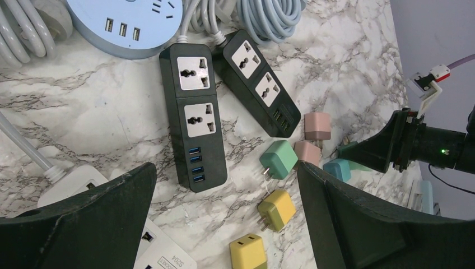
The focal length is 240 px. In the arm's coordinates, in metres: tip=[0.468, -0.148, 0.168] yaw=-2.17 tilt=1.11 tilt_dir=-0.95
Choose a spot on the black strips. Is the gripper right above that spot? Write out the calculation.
Black strips: pixel (192, 117)
Going straight down, the gripper lands at: (156, 169)
Offset right in the picture ≈ 0.026 m
Offset up in the picture ≈ 0.054 m
Picture right, in the arm's axes = (cos(yaw), sin(yaw)) = (cos(-2.17), sin(-2.17)) = (-0.564, -0.826)
Picture up, in the arm's axes = (-sin(yaw), cos(yaw)) = (0.826, -0.564)
Move = offset right × picture right + offset up × picture up = 0.026 × (-0.564, -0.826) + 0.054 × (0.826, -0.564) = (0.030, -0.052) m
New position = tip + move = (0.468, -0.148) + (0.030, -0.052) = (0.498, -0.200) m
Distance to move = √(0.030² + (-0.052)²) = 0.060 m
Lined up (within 0.02 m)? 0.060 ≥ 0.02, so no
